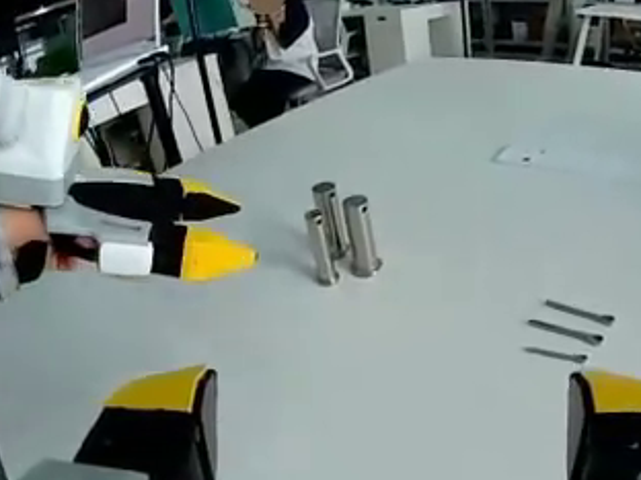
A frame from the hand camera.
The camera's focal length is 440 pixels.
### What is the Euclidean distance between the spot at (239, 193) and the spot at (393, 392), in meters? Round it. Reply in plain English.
Measured point to point, the spot at (239, 193) and the spot at (393, 392) are 0.34 m apart.

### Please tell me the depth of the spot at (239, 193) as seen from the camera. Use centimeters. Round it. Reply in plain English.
Seen from the camera, the spot at (239, 193) lies at a depth of 52 cm.

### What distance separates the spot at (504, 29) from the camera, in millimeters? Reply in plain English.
The distance between the lens and the spot at (504, 29) is 4741 mm.

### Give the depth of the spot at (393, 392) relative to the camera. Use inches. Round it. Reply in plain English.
Measured from the camera, the spot at (393, 392) is 10 in away.

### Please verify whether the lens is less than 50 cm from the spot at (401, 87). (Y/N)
N

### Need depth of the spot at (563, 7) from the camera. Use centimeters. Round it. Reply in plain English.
In this image, the depth of the spot at (563, 7) is roughly 331 cm.

